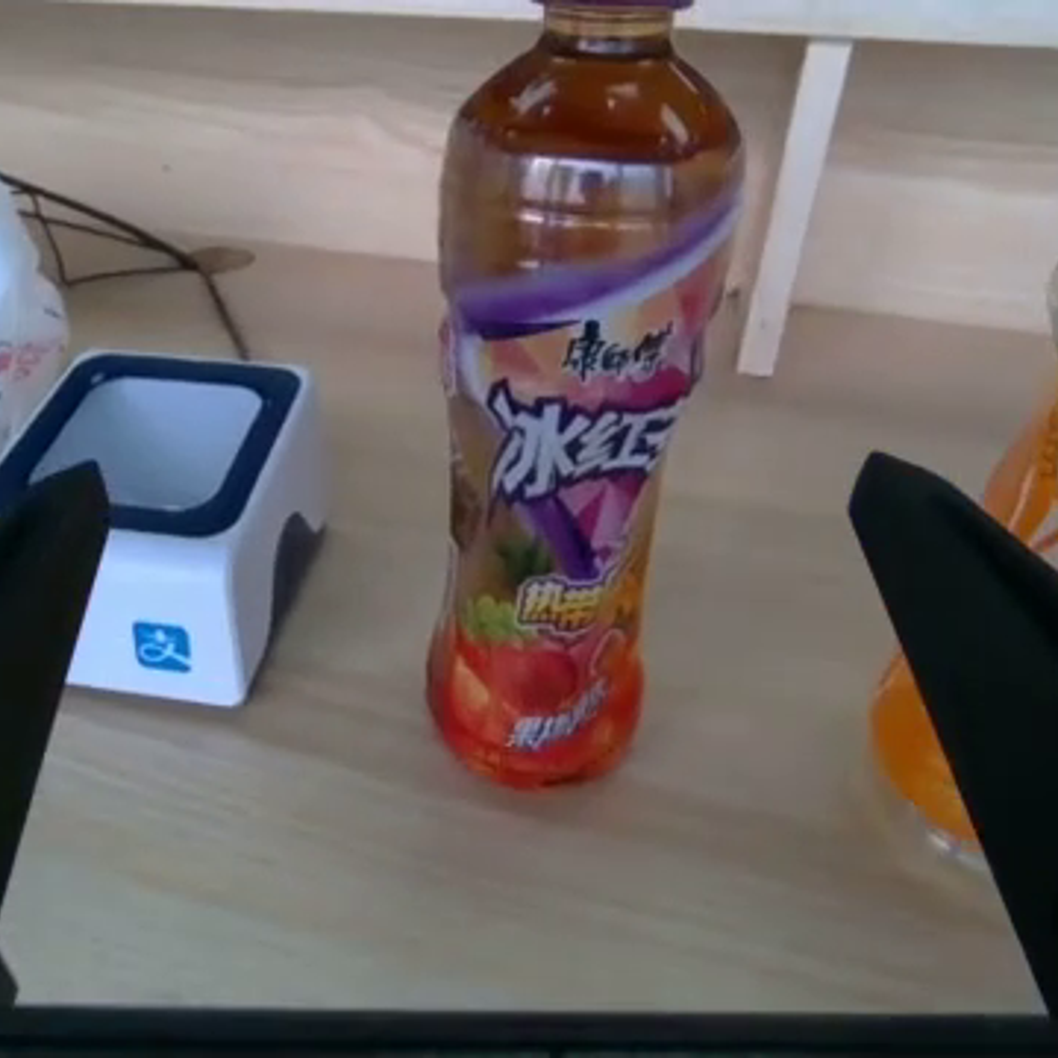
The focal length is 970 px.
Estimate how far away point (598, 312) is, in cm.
18.9
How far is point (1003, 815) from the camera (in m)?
0.09
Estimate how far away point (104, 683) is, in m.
0.31
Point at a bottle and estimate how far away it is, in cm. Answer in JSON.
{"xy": [592, 148], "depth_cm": 18.1}
